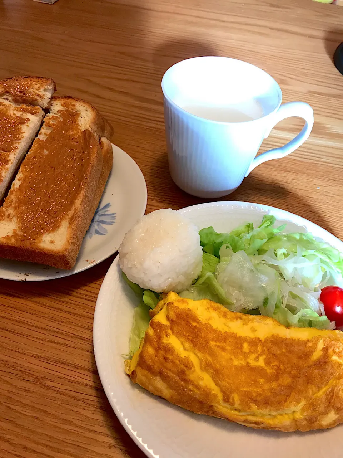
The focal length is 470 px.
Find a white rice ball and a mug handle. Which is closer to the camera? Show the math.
White rice ball: at (162, 252), depth ≈ 29.0 cm
Mug handle: at (293, 143), depth ≈ 35.4 cm
Depths: 29.0 < 35.4
Closer: white rice ball
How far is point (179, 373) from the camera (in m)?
0.257
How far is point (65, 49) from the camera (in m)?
0.520
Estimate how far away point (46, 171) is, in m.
0.353
